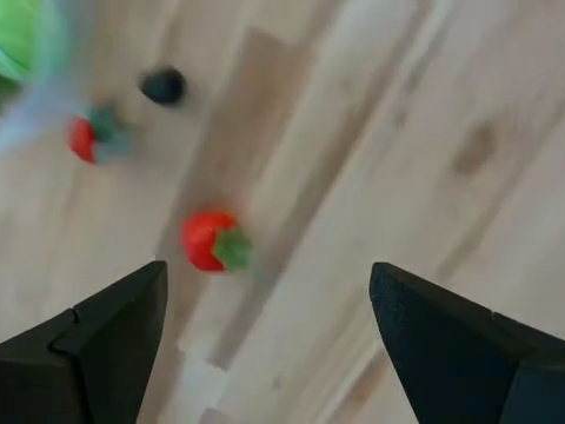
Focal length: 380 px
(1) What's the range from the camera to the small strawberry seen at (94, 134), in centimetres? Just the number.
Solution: 22.5
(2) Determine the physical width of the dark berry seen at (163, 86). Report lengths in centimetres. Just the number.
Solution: 2.3
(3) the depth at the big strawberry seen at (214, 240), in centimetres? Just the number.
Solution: 22.8
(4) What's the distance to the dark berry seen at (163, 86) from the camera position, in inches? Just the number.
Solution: 8.5
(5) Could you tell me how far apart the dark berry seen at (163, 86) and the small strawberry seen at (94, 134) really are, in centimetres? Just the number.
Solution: 5.0
